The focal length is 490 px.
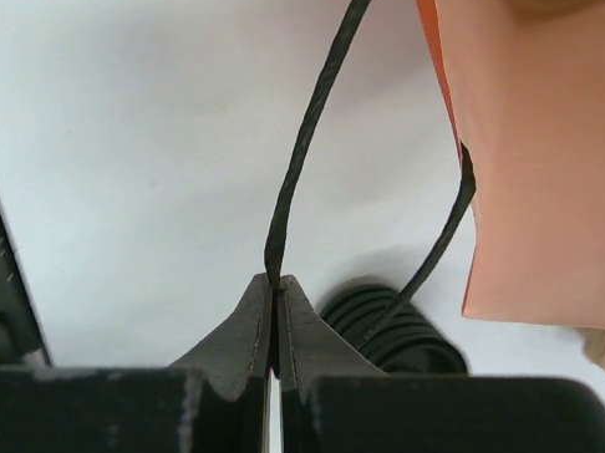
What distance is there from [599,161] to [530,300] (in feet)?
0.179

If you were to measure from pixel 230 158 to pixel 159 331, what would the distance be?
13.1 cm

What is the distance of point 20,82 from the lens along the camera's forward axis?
24.8 cm

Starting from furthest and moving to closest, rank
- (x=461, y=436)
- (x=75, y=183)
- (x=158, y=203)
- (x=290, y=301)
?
1. (x=158, y=203)
2. (x=75, y=183)
3. (x=290, y=301)
4. (x=461, y=436)

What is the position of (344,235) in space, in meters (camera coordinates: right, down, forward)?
(0.031, 0.007, 0.364)

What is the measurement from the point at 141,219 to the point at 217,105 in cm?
8.5

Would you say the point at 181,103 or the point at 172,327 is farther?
the point at 172,327

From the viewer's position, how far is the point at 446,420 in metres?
0.033

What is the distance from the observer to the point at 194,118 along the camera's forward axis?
0.291m

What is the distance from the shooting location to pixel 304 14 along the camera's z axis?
0.293 meters

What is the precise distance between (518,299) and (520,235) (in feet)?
0.081

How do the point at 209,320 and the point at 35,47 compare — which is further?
the point at 209,320

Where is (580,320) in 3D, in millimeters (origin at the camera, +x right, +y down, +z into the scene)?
(98, 33, 174)

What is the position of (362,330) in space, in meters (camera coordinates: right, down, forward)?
(0.041, 0.070, 0.333)

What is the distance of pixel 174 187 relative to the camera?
0.989 ft

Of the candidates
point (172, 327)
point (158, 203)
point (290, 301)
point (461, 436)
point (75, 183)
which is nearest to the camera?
point (461, 436)

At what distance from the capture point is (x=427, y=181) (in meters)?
0.375

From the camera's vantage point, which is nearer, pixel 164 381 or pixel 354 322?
pixel 164 381

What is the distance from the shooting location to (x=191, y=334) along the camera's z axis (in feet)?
1.133

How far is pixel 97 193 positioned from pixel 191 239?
0.216 feet

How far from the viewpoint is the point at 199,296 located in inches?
13.25

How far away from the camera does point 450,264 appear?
1.367 feet

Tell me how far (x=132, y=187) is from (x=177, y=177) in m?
0.028
